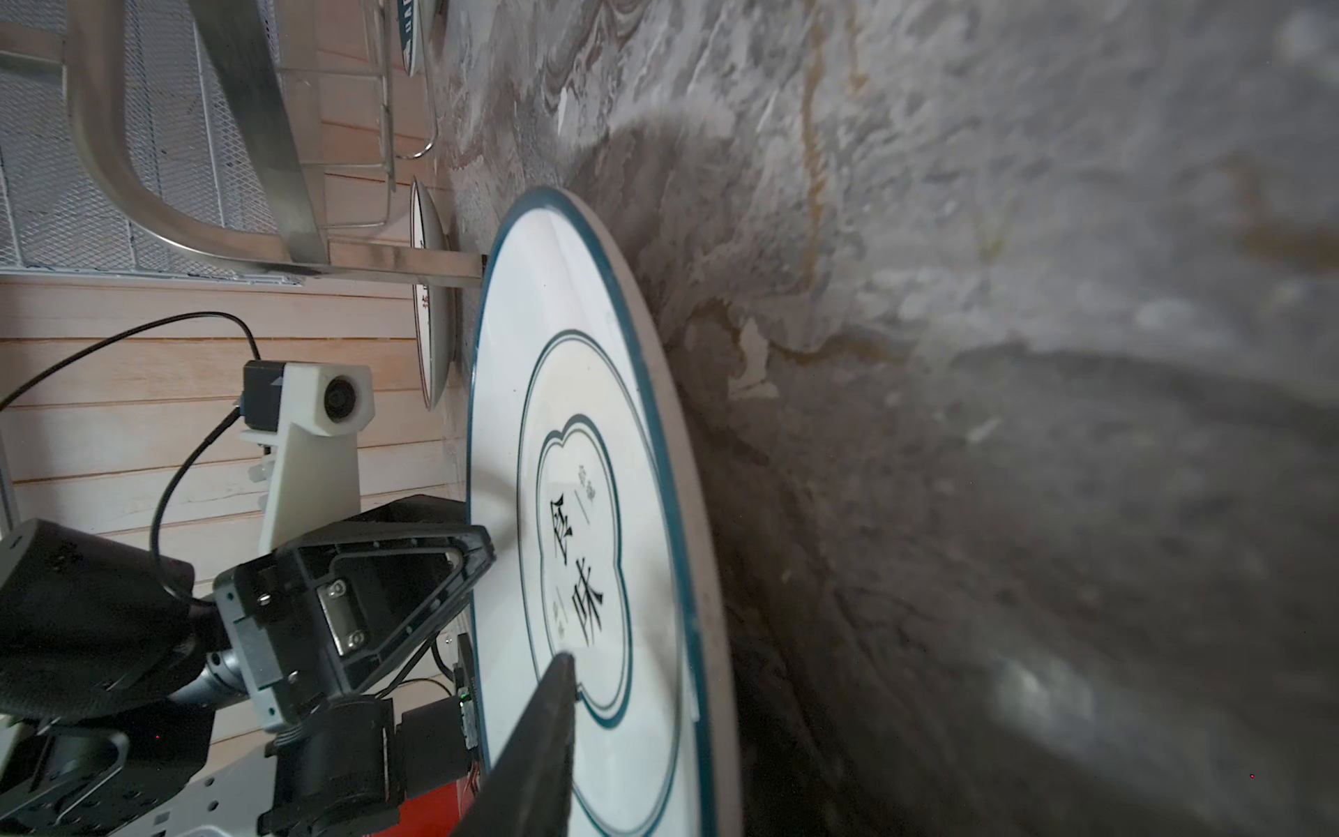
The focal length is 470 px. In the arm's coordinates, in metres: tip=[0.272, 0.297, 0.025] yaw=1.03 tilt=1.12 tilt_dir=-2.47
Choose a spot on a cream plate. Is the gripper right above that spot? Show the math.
Cream plate: pixel (602, 585)
Going straight down, the gripper lands at: (662, 673)
Gap right in the image ~ -0.033 m
Gap up in the image ~ 0.002 m
Image right, in the arm's axes = (cos(yaw), sin(yaw)) = (cos(1.03), sin(1.03)) = (0.515, 0.857)
Image up, in the arm's axes = (-sin(yaw), cos(yaw)) = (-0.857, 0.515)
Move = gap right * image right + gap up * image up = -0.033 * (0.515, 0.857) + 0.002 * (-0.857, 0.515) = (-0.019, -0.027) m
New position = tip + move = (0.272, 0.297) + (-0.019, -0.027) = (0.253, 0.270) m
Length of the move = sqrt((-0.019)**2 + (-0.027)**2) = 0.033 m
Lined up (within 0.02 m)? 0.033 >= 0.02, so no
